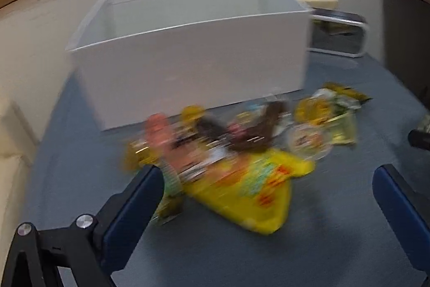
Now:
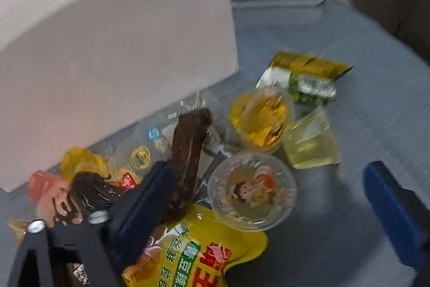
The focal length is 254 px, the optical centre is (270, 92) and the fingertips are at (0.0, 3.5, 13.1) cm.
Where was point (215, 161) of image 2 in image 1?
[286, 128]
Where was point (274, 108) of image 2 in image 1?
[324, 108]
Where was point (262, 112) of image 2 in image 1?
[317, 109]
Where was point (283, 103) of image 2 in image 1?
[329, 107]
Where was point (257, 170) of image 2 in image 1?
[311, 133]
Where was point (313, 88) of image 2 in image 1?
[347, 103]
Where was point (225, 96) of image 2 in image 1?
[294, 99]
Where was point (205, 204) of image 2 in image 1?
[278, 147]
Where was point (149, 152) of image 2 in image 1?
[250, 115]
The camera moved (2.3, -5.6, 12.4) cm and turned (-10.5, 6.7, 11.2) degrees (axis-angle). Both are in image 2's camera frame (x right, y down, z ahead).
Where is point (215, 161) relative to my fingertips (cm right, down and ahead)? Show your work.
Match in image 1: (286, 128)
Lens distortion: small
Without the rotation = (286, 128) rotated by (10.5, -6.7, -11.2) degrees = (258, 81)
Parallax in y = 81 - 161 = -80 px
Pixels from centre = 81 - 92 = -11 px
Depth = (focal length * move down - pixels from centre * move ahead) / parallax = (254 * (-5.6) - (-11) * 12.4) / (-80) = (-1422.4 - (-136.4)) / (-80) = -1286 / (-80) = 16.1 cm
Right of the camera: about -3.6 cm
Down from the camera: about 4.5 cm
Offset = (right, down, depth) - fingertips = (-3.6, 4.5, 16.1) - (0.0, 3.5, 13.1) = (-3.6, 1.0, 3.0) cm
If I closed now, would that point be between the fingertips? no
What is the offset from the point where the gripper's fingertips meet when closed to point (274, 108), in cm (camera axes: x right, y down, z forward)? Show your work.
Match in image 1: (324, 108)
Lens distortion: small
Without the rotation = (324, 108) rotated by (10.5, -6.7, -11.2) degrees = (292, 54)
Parallax in y = 54 - 108 = -54 px
Pixels from centre = 54 - 92 = -38 px
Depth = (focal length * move down - pixels from centre * move ahead) / parallax = (254 * (-5.6) - (-38) * 12.4) / (-54) = (-1422.4 - (-471.2)) / (-54) = -951.2 / (-54) = 17.6 cm
Right of the camera = (x - centre x) * depth / focal length = (274 - 270) * 17.6 / 254 = 0.3 cm
Down from the camera = (y - centre y) * depth / focal length = (108 - 92) * 17.6 / 254 = 1.1 cm
Offset = (right, down, depth) - fingertips = (0.3, 1.1, 17.6) - (0.0, 3.5, 13.1) = (0.3, -2.4, 4.5) cm
If I closed now, would that point be between the fingertips? no
